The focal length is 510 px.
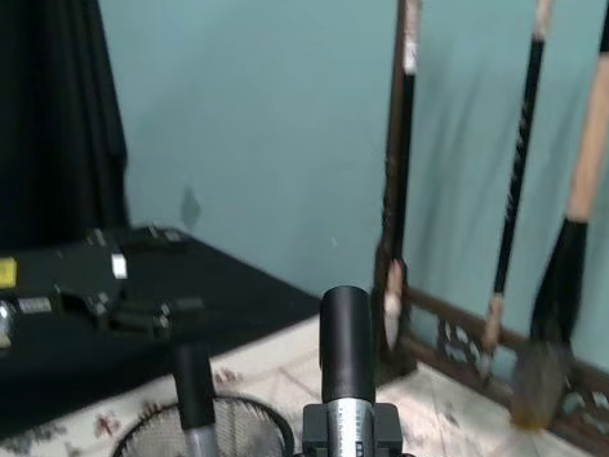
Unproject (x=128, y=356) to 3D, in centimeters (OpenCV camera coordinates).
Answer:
(-17.5, 12.8, 50.5)

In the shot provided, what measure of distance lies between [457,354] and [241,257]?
431 mm

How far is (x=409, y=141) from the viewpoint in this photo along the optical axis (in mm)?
359

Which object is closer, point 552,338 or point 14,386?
point 552,338

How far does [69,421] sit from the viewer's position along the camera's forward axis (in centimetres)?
41.4

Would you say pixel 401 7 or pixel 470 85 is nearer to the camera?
pixel 401 7

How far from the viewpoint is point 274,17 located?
0.60m

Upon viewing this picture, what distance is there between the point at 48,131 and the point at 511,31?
2.506 feet

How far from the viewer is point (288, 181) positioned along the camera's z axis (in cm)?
64.5

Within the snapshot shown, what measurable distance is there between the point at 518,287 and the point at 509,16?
0.22 m

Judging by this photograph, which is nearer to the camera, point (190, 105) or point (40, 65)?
point (190, 105)

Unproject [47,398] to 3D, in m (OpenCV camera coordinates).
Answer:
(-0.225, 0.148, 0.442)

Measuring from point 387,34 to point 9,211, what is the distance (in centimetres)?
69.5

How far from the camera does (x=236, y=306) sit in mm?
609

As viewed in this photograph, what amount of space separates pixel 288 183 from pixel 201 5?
26.8cm

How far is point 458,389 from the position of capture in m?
0.45

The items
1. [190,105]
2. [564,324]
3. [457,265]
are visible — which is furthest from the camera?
[190,105]

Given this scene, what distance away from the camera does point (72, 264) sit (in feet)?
1.23

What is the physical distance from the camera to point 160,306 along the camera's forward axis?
357mm

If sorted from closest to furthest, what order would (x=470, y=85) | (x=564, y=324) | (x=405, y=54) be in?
(x=564, y=324) < (x=405, y=54) < (x=470, y=85)

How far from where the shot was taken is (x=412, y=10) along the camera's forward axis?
32.7 cm

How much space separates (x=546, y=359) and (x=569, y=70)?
22.4 centimetres

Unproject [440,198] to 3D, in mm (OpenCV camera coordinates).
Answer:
(130, -29, 484)
